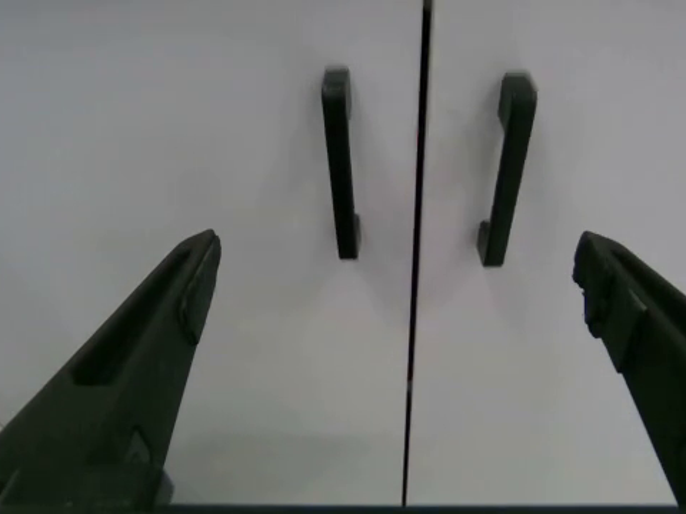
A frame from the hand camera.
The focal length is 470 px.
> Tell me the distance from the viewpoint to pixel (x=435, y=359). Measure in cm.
33.5 centimetres
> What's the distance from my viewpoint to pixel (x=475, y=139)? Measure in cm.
22.7 centimetres
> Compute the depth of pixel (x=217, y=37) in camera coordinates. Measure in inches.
8.4 inches
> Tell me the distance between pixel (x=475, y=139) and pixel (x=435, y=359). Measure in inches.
6.7 inches
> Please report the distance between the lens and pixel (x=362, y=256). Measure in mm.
286 millimetres
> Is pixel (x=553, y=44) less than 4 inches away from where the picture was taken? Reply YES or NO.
NO
